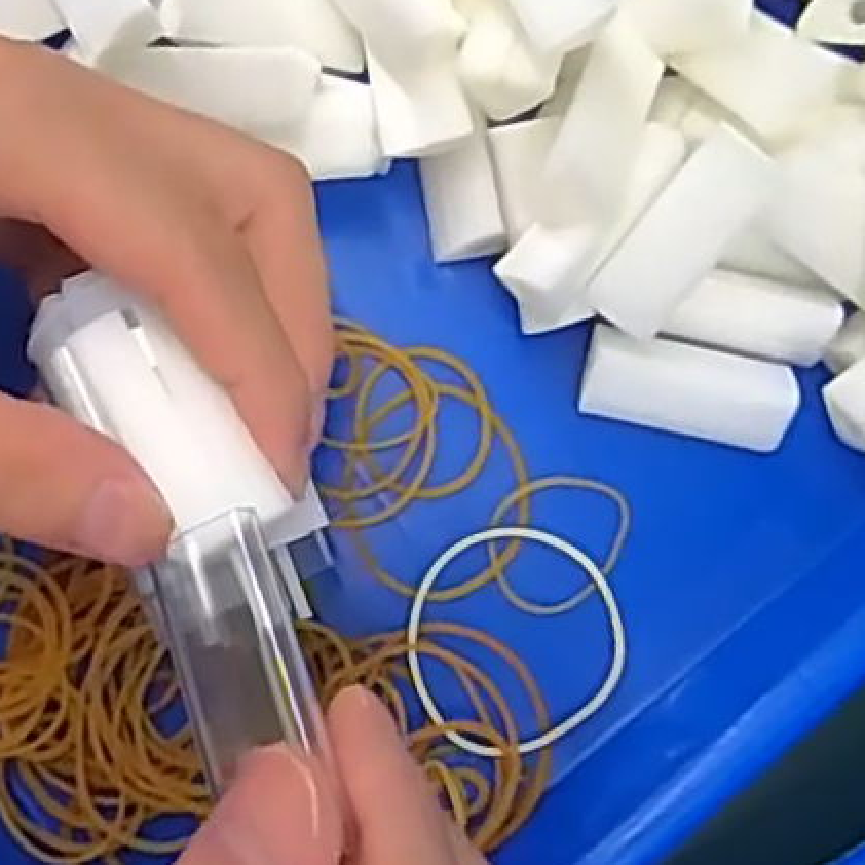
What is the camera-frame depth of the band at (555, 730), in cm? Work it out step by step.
Edge pixels: (520, 524), (520, 756)
Physical size across the view ~ 5.1 cm
Apparent size = 756 - 524 = 232 px
Focal length ~ 1250 px
Distance from the camera = focal length * physical size / apparent size = 1250 * 5.1 / 232 = 27.5 cm
